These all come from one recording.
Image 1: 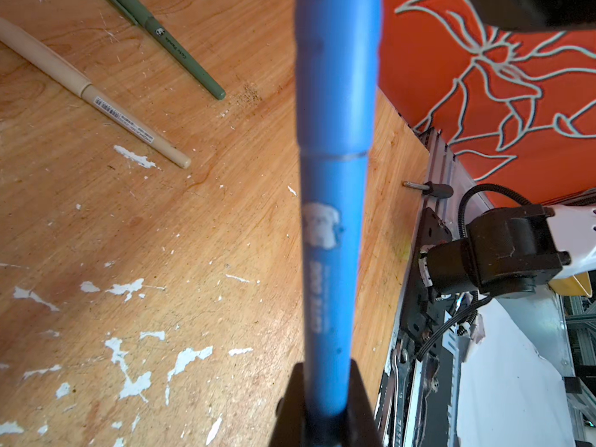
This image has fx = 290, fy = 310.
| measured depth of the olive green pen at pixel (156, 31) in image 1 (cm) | 25.7 |
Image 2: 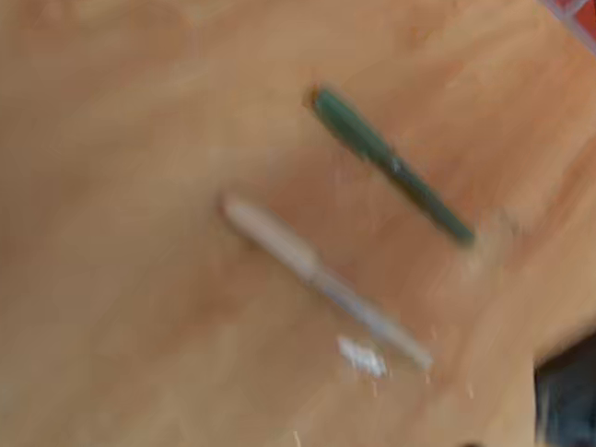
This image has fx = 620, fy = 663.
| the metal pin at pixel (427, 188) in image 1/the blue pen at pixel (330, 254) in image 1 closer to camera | blue pen |
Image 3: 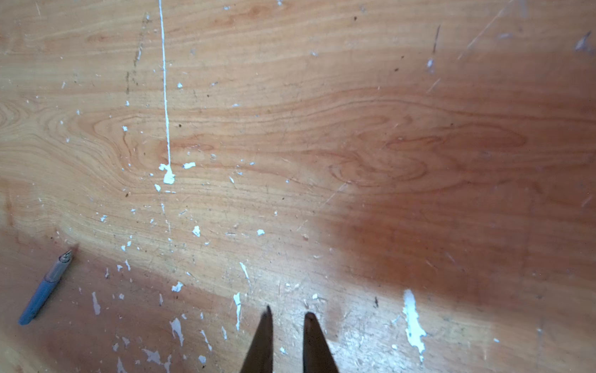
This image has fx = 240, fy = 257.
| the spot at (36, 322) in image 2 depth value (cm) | 33.6 |
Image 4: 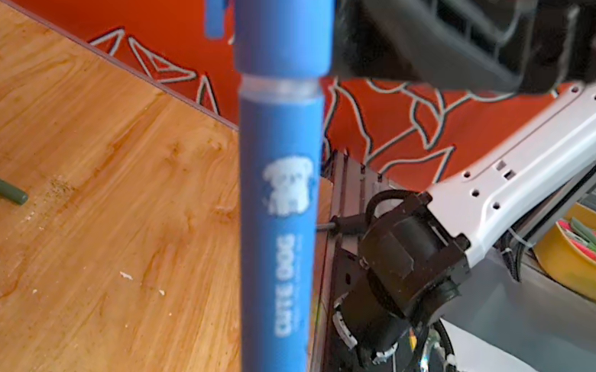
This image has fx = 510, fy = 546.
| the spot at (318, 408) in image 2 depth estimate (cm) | 34.3 |
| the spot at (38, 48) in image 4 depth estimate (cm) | 60.0 |
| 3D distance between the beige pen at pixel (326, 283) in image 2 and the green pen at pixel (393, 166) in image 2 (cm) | 8.9 |
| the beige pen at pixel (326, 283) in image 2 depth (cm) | 36.9 |
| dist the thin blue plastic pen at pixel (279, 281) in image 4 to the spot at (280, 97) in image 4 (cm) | 2.4 |
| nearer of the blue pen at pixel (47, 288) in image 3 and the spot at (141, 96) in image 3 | spot at (141, 96) in image 3 |
